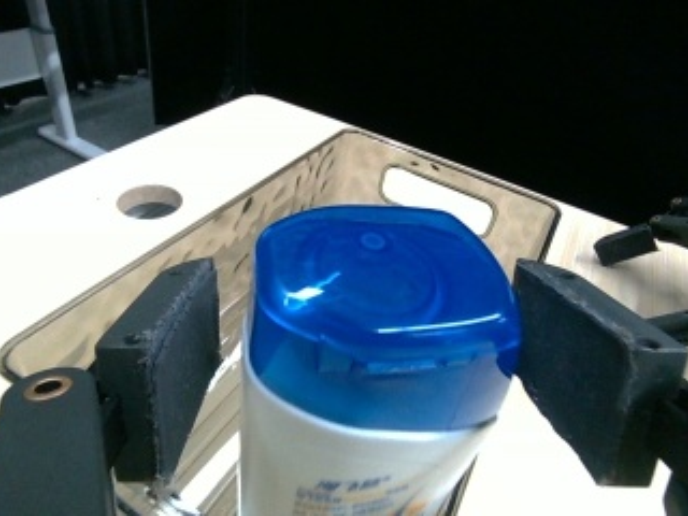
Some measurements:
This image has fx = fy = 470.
The 3D distance between the bottle at pixel (373, 355) and the spot at (254, 46) comes to 144.3 cm.
In the real scene, the spot at (13, 80) and the spot at (551, 228) are separated by 169.8 cm, point to point.
The distance between the lens and the bottle at pixel (373, 355) is 8.2 cm.
The distance from the camera to the spot at (97, 190) is 36.0 cm.
